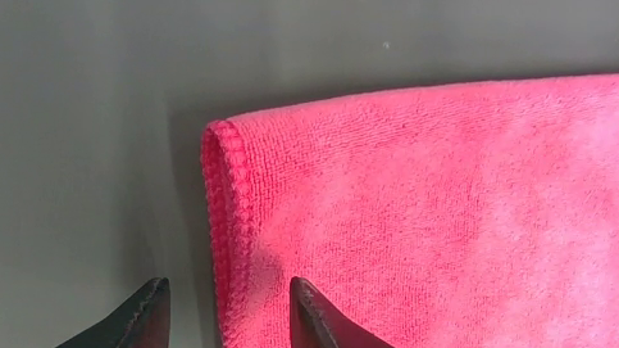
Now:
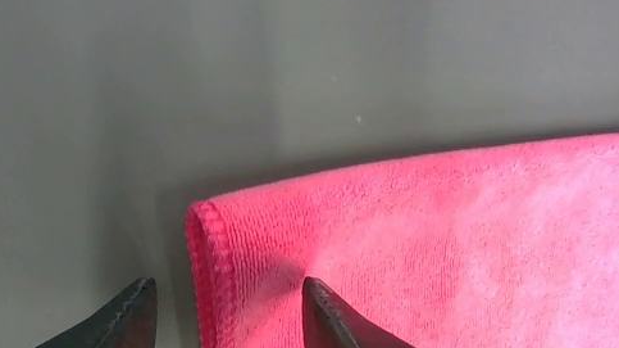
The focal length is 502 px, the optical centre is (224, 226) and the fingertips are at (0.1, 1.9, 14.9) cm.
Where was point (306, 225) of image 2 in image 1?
[328, 147]
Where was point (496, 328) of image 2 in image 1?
[518, 273]
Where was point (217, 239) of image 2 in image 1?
[235, 157]
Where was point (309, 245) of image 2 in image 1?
[329, 169]
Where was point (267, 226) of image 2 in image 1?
[286, 145]
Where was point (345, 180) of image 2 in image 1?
[369, 103]
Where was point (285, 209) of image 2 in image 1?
[305, 129]
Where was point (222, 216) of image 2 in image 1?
[240, 134]
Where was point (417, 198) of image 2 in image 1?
[443, 126]
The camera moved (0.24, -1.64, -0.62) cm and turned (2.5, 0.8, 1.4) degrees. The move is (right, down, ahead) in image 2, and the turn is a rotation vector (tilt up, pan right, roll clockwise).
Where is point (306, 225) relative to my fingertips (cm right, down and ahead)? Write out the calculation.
In image 1: (328, 147)
Lens distortion: small
Corrected for the turn = (328, 147) rotated by (-2.5, -0.8, -1.4) degrees = (318, 167)
Disparity in y = 167 - 225 = -58 px
Pixels from centre = 167 - 226 = -59 px
Depth = (focal length * move down - pixels from centre * move ahead) / disparity = (502 * (-1.64) - (-59) * (-0.62)) / (-58) = (-823.28 - 36.58) / (-58) = -859.86 / (-58) = 14.8 cm
Right of the camera = (x - centre x) * depth / focal length = (306 - 224) * 14.8 / 502 = 2.4 cm
Down from the camera = (y - centre y) * depth / focal length = (225 - 226) * 14.8 / 502 = 0.0 cm
Offset = (right, down, depth) - fingertips = (2.4, 0.0, 14.8) - (0.1, 1.9, 14.9) = (2.3, -1.9, -0.1) cm
Between the fingers? maybe
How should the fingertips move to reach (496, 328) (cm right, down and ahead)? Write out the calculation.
In image 1: (518, 273)
Lens distortion: small
Corrected for the turn = (518, 273) rotated by (-2.5, -0.8, -1.4) degrees = (511, 288)
Disparity in y = 288 - 328 = -40 px
Pixels from centre = 288 - 226 = 62 px
Depth = (focal length * move down - pixels from centre * move ahead) / disparity = (502 * (-1.64) - 62 * (-0.62)) / (-40) = (-823.28 - (-38.44)) / (-40) = -784.84 / (-40) = 19.6 cm
Right of the camera = (x - centre x) * depth / focal length = (496 - 224) * 19.6 / 502 = 10.6 cm
Down from the camera = (y - centre y) * depth / focal length = (328 - 226) * 19.6 / 502 = 4.0 cm
Offset = (right, down, depth) - fingertips = (10.6, 4.0, 19.6) - (0.1, 1.9, 14.9) = (10.5, 2.1, 4.7) cm
Between the fingers? no
